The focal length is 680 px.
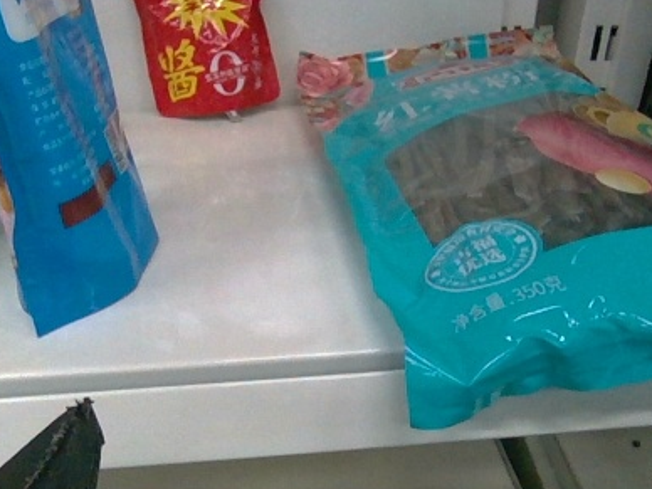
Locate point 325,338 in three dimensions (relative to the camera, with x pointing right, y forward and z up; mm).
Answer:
(0, 253, -36)

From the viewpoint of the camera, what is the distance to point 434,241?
274 mm

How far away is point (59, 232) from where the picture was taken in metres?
0.244

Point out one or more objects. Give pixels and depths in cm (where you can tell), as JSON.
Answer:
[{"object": "teal snack bag", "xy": [567, 232], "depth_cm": 24.8}, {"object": "red pouch", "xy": [194, 5], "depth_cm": 48.5}, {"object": "blue bag", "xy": [36, 81], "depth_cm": 22.3}, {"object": "snack shelf", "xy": [106, 415]}]

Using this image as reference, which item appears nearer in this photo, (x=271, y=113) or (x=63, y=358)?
(x=63, y=358)

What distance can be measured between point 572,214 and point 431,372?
92mm

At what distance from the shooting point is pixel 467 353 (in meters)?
0.215

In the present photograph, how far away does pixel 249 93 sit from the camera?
0.506 meters

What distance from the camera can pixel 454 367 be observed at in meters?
0.211

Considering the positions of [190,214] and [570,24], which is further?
[570,24]

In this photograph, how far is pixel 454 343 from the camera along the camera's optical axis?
0.221 metres

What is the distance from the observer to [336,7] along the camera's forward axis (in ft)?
1.687

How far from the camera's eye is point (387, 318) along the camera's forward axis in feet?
0.860

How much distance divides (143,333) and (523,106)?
8.91 inches

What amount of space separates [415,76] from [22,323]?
304mm

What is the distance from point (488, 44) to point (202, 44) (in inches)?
8.43

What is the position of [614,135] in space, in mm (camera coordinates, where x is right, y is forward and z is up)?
(140, 332, 53)
